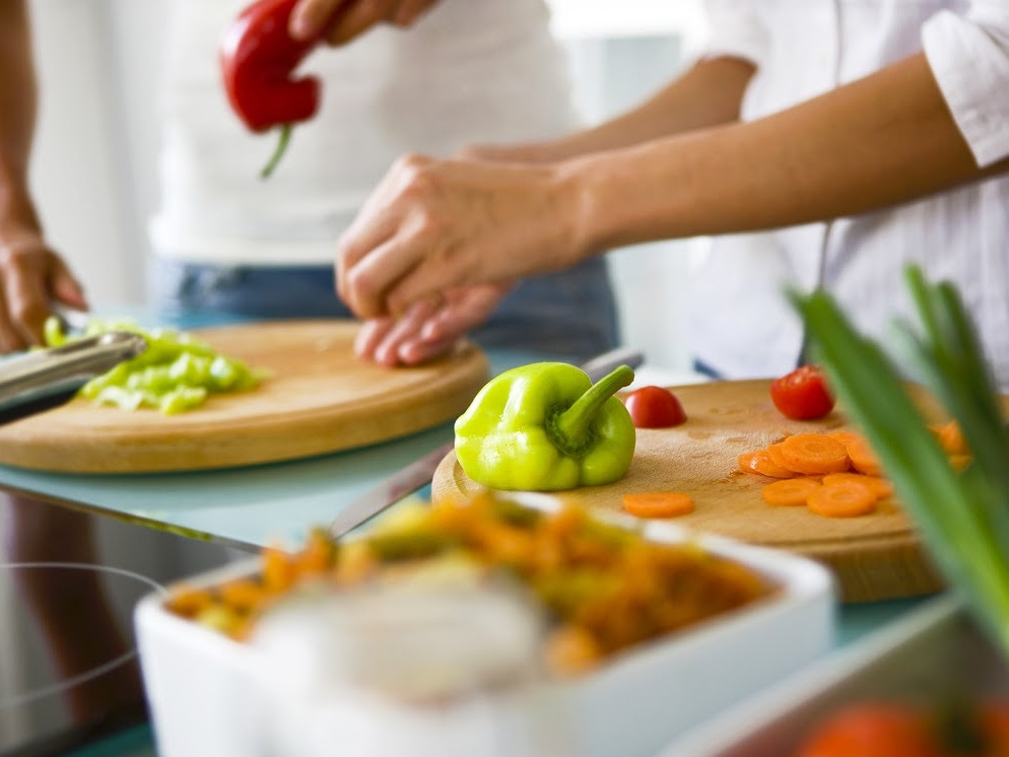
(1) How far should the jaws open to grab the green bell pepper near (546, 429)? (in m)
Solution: 0.086 m
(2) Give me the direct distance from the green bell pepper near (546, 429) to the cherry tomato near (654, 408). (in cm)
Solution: 10.4 cm
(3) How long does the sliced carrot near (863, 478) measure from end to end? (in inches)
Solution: 1.3 in
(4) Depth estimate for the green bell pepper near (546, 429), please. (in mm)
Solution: 941 mm
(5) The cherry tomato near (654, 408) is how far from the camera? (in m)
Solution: 1.026 m
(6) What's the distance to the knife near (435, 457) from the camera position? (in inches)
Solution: 39.7 in
